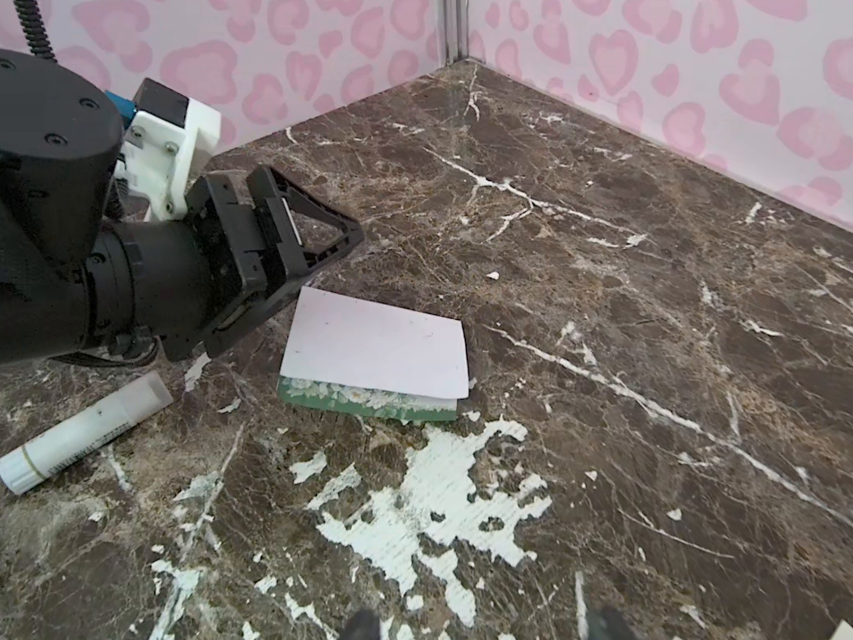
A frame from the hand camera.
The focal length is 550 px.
Seen from the wrist camera, if the arm fetches the letter and brings it back to the gripper's starting point, is the trip back a move to the left?
Answer:
no
If the gripper moved sideways into the letter, which side of the gripper, right or left, would lead into the contact, as the camera sees it?
Answer:
left
